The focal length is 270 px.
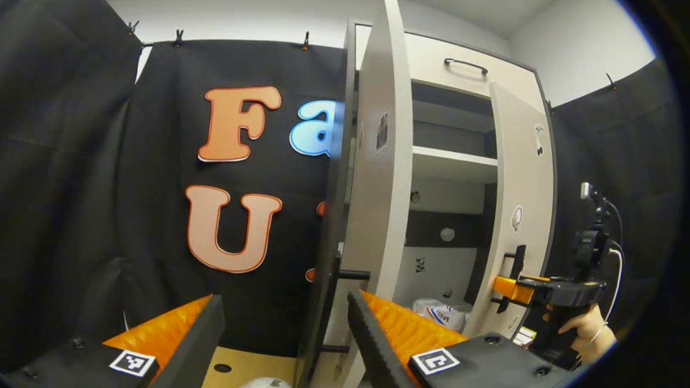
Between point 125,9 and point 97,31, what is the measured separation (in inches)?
56.43

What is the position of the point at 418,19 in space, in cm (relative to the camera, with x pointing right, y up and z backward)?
(60.2, 132.3, -140.8)

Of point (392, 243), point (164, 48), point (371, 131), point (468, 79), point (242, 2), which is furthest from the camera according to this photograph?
point (242, 2)

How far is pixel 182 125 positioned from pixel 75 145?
0.372 metres

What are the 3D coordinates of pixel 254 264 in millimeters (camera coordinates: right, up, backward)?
(-272, -258, -769)

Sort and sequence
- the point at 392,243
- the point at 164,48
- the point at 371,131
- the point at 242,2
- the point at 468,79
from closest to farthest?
the point at 392,243, the point at 371,131, the point at 468,79, the point at 164,48, the point at 242,2

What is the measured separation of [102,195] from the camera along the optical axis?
1.674 feet

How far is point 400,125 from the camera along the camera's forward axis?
20.7 centimetres

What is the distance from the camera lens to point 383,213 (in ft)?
0.726

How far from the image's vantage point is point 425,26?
1418 millimetres

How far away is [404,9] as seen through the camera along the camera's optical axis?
4.548ft

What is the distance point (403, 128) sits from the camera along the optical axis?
20.7 cm

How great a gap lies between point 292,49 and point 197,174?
0.643 meters

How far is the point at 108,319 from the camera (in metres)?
0.465

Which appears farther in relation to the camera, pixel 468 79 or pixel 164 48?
pixel 164 48

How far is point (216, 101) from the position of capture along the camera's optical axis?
746mm

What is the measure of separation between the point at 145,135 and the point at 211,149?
0.237m

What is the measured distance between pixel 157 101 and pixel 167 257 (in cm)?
61.2

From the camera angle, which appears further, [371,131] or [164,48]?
[164,48]

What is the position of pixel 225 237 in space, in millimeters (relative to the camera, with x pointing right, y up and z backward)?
(-361, -158, -742)

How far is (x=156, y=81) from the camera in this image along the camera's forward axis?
0.670 m

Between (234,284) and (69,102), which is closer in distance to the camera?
(69,102)

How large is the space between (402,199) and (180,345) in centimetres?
18.0
